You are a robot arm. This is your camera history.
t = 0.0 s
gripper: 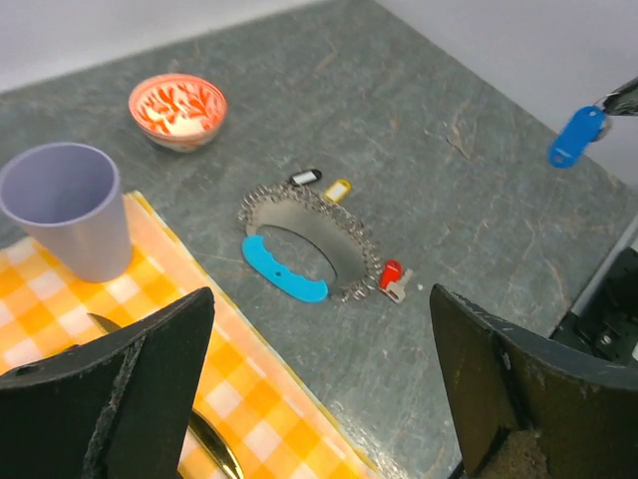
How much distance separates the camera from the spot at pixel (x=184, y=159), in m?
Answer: The spot at pixel (x=184, y=159) sits about 0.516 m away.
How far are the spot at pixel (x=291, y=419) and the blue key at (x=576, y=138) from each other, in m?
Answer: I'd say 0.340 m.
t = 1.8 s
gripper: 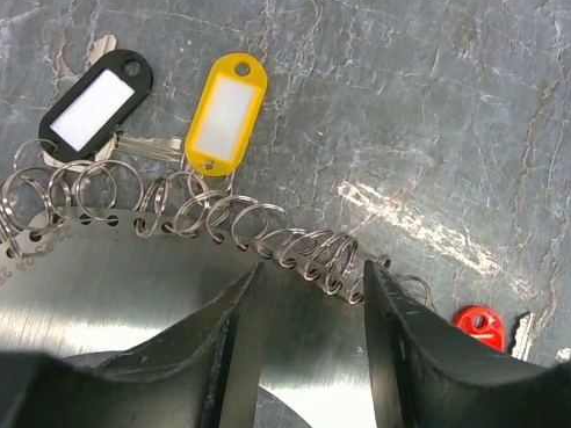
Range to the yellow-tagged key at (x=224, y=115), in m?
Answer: Its depth is about 0.173 m.
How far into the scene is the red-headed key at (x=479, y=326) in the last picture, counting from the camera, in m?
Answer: About 0.177 m from the camera.
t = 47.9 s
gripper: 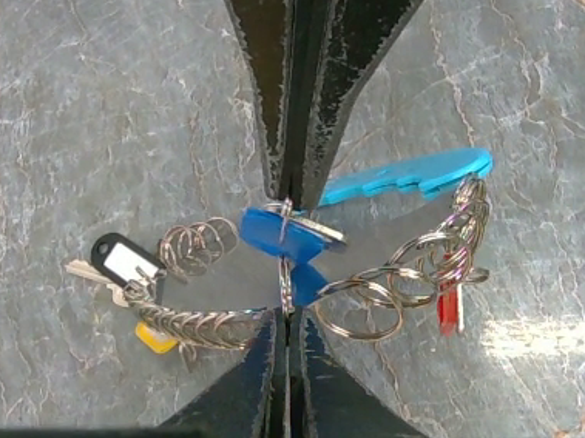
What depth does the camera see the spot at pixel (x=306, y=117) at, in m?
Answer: 0.111 m from the camera.
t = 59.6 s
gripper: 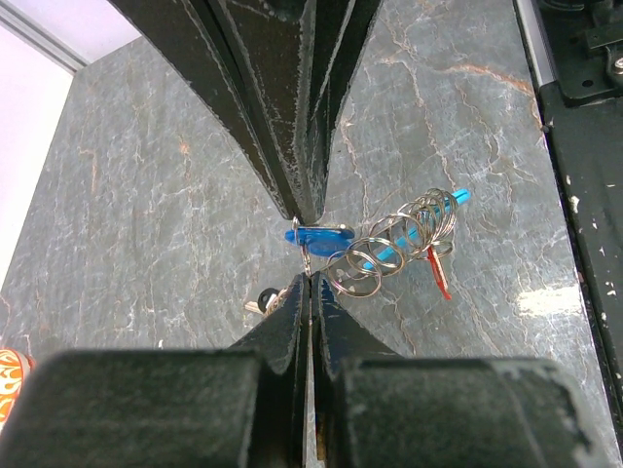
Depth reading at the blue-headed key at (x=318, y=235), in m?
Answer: 0.139 m from the camera.
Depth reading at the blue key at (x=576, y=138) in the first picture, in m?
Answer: 0.291 m.
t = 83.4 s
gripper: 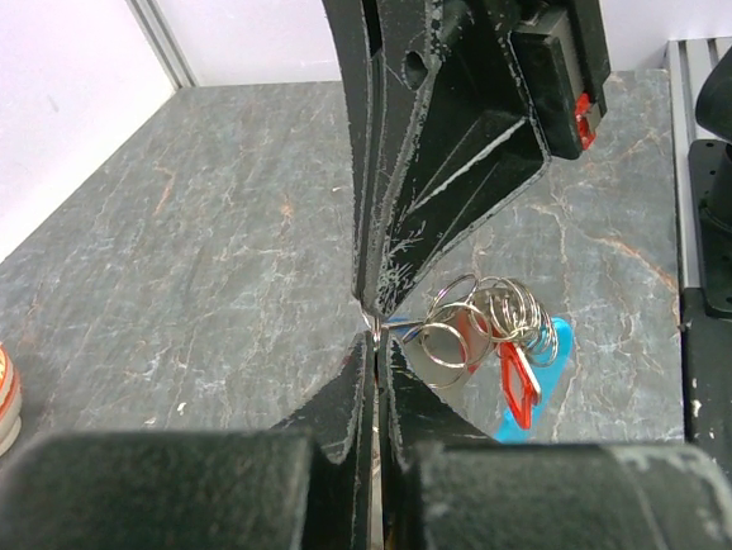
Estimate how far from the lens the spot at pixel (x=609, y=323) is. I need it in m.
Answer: That's 0.352 m.
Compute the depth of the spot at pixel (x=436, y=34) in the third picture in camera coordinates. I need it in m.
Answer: About 0.318 m.
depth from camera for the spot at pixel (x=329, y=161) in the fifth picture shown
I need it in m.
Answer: 0.572 m from the camera.
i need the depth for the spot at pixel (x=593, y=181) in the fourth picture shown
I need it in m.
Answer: That's 0.244 m.
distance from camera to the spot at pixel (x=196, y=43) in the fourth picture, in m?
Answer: Estimated at 0.076 m.
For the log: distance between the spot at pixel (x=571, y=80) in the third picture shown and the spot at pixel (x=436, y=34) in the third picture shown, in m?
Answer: About 0.072 m apart.
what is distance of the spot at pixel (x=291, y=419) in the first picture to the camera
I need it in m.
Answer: About 0.370 m from the camera.
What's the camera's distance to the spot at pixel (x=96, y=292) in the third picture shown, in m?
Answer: About 0.306 m from the camera.
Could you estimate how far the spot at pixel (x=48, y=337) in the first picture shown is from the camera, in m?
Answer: Roughly 0.366 m from the viewpoint.
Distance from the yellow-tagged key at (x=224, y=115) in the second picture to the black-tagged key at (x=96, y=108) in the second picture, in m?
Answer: ~0.045 m
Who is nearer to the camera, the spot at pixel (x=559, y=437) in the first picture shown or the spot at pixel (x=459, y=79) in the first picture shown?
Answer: That's the spot at pixel (x=559, y=437) in the first picture shown.
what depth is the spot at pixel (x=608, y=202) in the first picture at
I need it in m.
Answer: Maybe 0.638 m.
